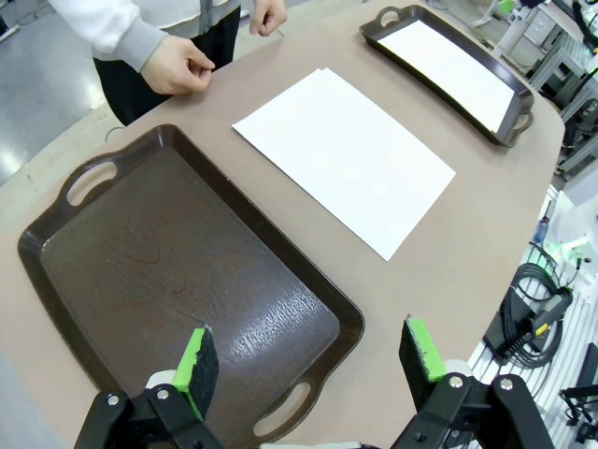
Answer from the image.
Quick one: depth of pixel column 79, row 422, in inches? It's 11.9 in away.
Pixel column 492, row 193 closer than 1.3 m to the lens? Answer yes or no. Yes
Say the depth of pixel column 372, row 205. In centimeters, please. It's about 47.3 cm away.
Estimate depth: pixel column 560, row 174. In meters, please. 1.615 m from the camera.
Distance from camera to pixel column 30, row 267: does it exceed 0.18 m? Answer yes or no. Yes
